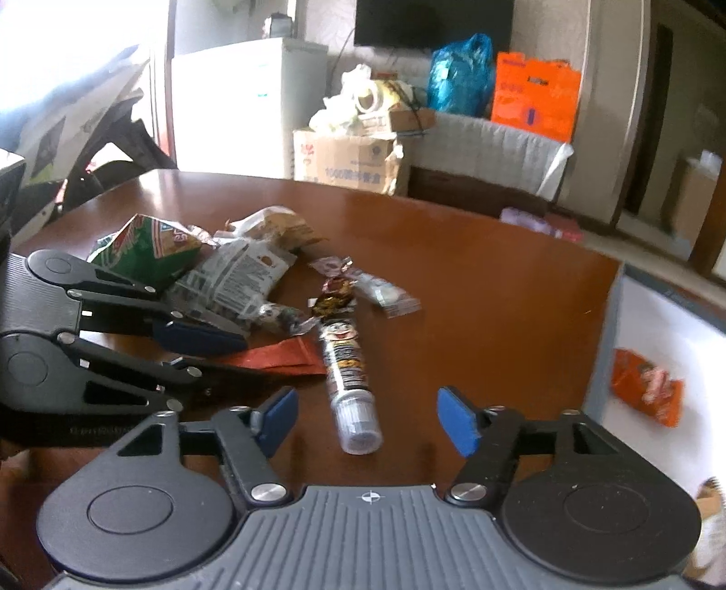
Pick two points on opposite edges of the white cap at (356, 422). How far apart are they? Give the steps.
Real size ≈ 2.0 cm
Opposite edges: (337, 427), (377, 418)
Size in pixels = √((377 - 337)² + (427 - 418)²) = 41 px
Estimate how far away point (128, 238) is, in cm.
20.3
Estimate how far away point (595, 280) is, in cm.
32.3
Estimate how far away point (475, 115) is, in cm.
146.6
